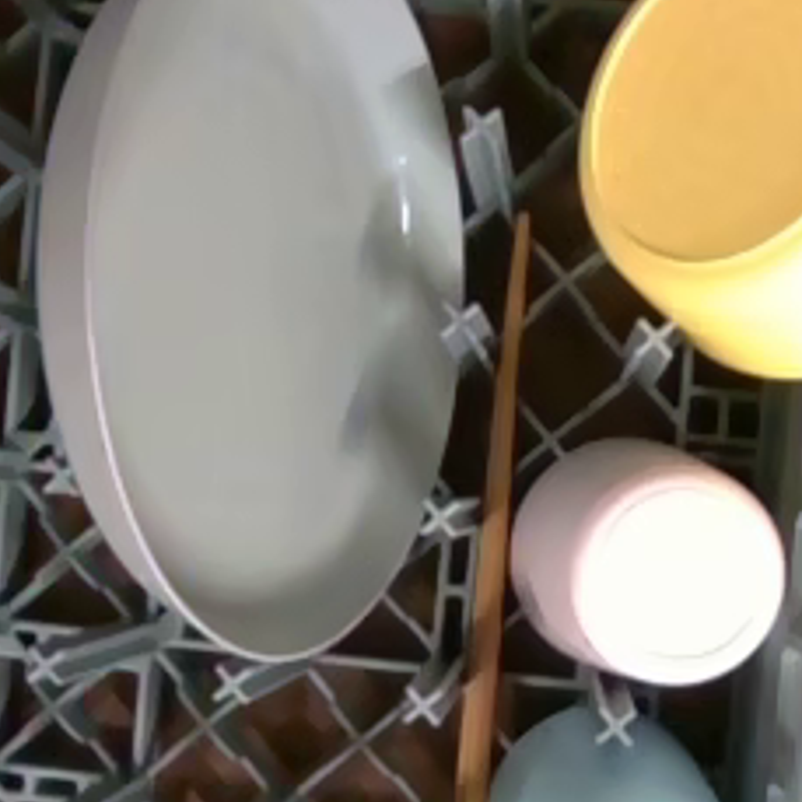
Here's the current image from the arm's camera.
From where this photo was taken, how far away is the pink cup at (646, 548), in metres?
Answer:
0.294 metres
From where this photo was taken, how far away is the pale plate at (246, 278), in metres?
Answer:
0.294 metres
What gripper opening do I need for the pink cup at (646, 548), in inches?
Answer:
3.1 inches
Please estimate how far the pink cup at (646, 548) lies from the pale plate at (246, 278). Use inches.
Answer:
4.9 inches
